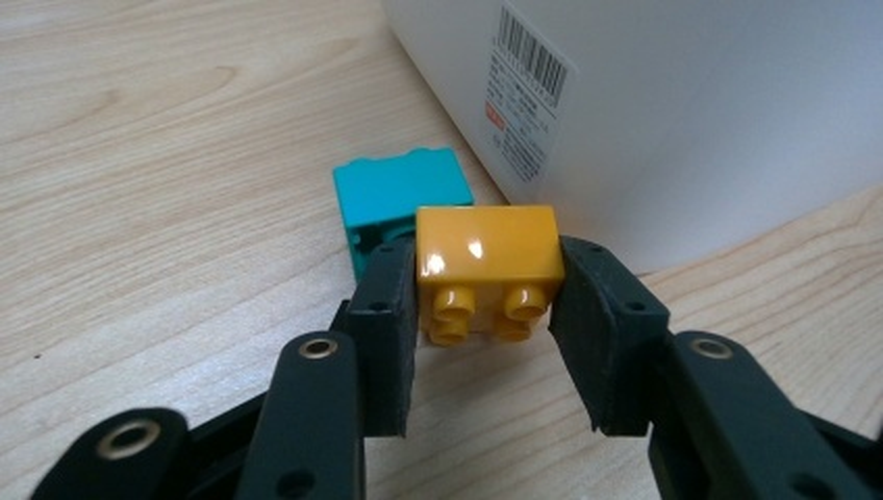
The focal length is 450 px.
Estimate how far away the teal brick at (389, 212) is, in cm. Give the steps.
Actual size ≈ 3.0 cm
Edge pixels: (344, 222), (472, 194)
Size in the image = √((472 - 344)² + (222 - 194)²) = 131 px
Distance from the camera = focal length × actual size / size in the image = 450 × 3.0 / 131 = 10.3 cm
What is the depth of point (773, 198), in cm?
10.5
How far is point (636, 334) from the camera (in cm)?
7.0
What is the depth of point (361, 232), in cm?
10.6
